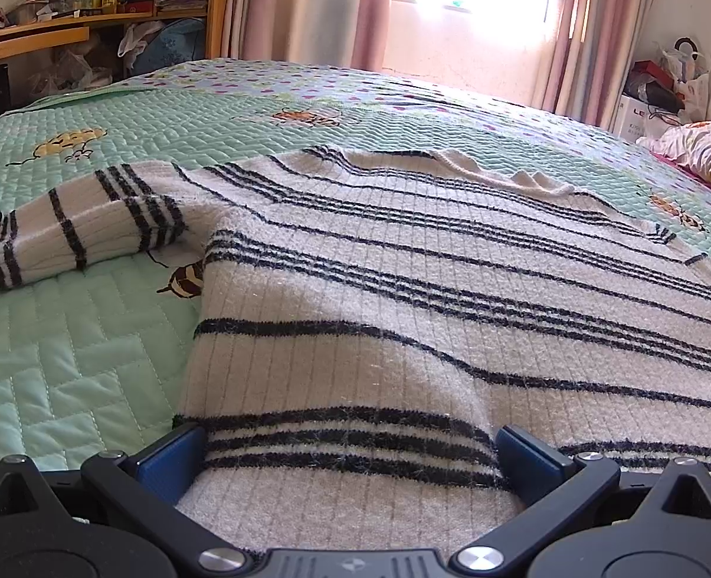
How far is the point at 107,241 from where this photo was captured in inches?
8.21

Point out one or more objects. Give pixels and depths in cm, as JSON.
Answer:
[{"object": "white knitted sweater", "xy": [406, 303], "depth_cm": 18.8}, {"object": "green quilted bedspread", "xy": [22, 391], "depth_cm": 13.3}]

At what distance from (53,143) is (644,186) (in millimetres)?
867

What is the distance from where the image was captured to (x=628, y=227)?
0.359 meters

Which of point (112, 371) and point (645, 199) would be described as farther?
point (645, 199)

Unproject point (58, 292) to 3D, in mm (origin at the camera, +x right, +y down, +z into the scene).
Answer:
(-151, -1, 188)

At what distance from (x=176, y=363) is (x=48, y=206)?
0.181 meters

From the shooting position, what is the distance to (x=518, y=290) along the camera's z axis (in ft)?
0.730

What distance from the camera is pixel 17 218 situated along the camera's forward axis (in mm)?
231

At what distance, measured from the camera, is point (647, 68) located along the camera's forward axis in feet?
5.602

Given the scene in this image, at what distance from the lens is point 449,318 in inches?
7.36

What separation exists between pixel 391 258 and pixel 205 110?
486mm

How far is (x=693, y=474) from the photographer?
0.066 m

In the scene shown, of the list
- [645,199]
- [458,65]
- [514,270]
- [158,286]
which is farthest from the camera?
[458,65]

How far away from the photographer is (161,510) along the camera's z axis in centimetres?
6.7

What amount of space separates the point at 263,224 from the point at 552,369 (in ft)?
0.516

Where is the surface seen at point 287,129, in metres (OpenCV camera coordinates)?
(-0.083, -0.197, 0.513)

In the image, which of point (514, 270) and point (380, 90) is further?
point (380, 90)
